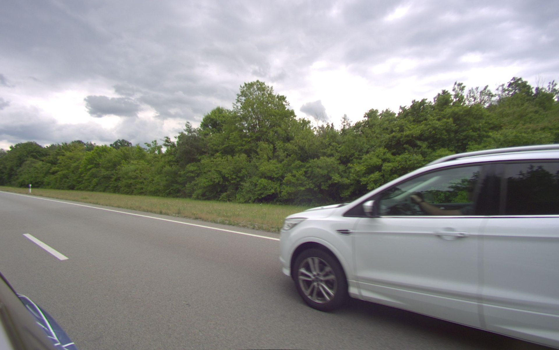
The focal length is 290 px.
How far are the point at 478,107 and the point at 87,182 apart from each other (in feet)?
198

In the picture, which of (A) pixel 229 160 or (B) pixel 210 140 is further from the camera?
(B) pixel 210 140

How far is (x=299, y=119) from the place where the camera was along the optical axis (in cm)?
2744

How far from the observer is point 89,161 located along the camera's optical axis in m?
54.8

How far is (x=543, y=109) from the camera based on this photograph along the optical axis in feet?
48.8

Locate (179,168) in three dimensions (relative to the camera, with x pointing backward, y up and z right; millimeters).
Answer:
(-33356, 656, -11000)

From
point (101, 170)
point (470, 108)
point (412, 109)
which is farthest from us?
point (101, 170)

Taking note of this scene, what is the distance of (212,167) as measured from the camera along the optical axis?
2706 centimetres

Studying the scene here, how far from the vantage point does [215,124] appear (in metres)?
38.4

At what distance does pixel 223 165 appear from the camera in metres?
27.3

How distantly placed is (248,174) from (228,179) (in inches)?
109

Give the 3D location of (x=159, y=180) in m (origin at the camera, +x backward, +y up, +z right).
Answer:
(-35.79, -0.83, -14.23)

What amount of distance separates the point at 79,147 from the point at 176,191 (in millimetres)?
60409

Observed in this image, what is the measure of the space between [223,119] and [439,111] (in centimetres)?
2584

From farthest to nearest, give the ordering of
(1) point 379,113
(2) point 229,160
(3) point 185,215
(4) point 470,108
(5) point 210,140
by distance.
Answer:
(5) point 210,140 → (2) point 229,160 → (1) point 379,113 → (4) point 470,108 → (3) point 185,215

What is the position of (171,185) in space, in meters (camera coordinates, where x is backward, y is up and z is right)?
(-33.36, -1.24, -11.85)

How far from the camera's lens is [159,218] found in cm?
1115

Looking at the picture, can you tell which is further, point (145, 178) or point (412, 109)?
point (145, 178)

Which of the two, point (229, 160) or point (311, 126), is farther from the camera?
point (311, 126)

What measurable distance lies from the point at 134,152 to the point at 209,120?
58.8 ft

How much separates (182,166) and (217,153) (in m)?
4.24

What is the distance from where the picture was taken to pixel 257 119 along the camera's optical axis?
3248 cm

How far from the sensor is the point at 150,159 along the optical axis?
1805 inches
